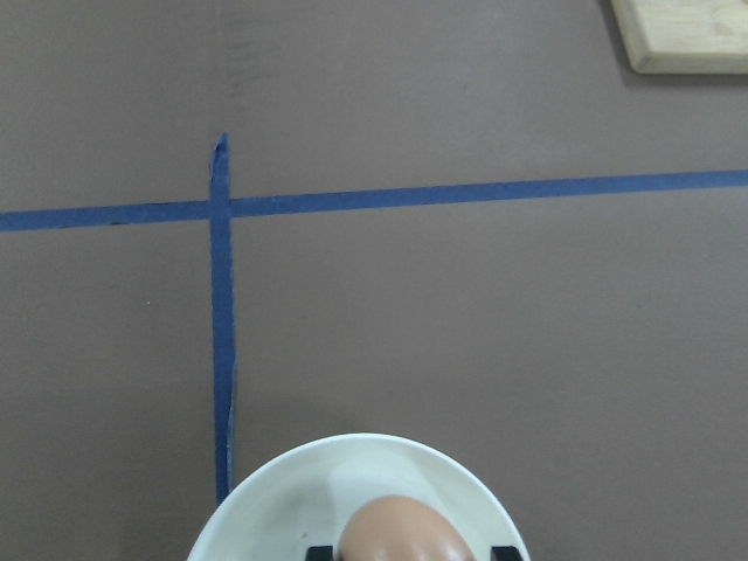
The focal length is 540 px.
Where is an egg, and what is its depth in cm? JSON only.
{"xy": [393, 528], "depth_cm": 17.4}
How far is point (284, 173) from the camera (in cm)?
27.2
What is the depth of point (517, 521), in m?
0.234
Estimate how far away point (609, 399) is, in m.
0.255
